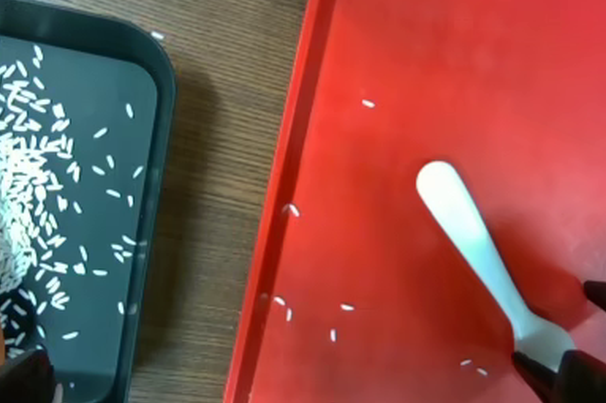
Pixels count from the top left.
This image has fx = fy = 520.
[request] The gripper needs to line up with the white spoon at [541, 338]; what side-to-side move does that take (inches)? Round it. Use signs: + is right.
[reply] 5
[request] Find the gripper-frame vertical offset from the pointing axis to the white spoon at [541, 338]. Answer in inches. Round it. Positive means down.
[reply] 5
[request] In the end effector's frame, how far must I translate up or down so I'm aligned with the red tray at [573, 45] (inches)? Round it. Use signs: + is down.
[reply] -1
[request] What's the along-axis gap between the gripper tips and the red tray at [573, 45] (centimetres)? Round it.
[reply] 21
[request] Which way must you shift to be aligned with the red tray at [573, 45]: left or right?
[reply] right
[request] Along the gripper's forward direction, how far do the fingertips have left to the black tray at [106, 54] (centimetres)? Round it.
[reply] 16
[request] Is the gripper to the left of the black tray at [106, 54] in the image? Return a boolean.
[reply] false
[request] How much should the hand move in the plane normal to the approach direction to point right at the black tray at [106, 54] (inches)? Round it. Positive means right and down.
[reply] (-4, -1)
